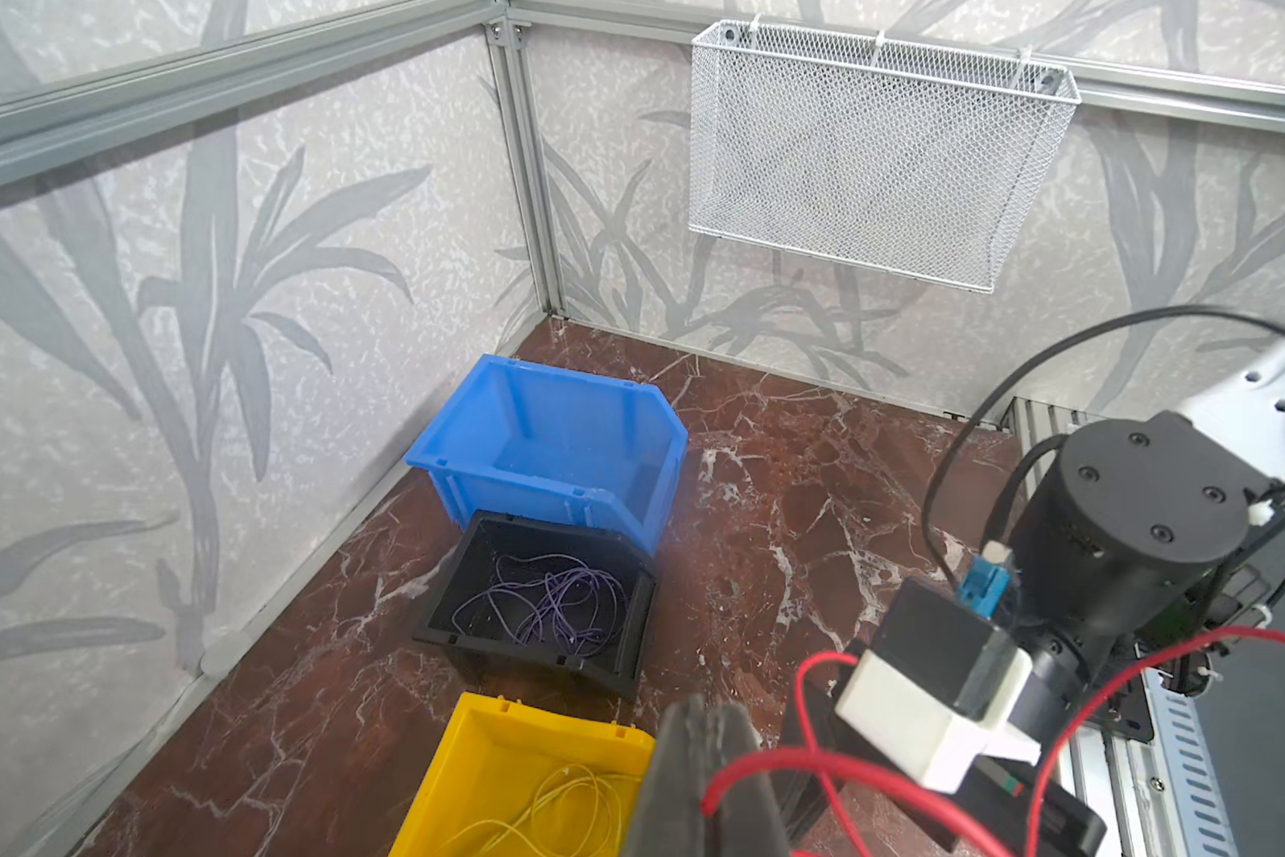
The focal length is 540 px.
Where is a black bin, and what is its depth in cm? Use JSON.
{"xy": [502, 537], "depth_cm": 52.0}
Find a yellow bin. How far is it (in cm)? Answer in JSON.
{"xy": [518, 755], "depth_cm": 44.6}
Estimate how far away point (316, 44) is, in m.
0.447
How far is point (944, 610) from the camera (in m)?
0.154
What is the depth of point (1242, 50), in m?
0.486
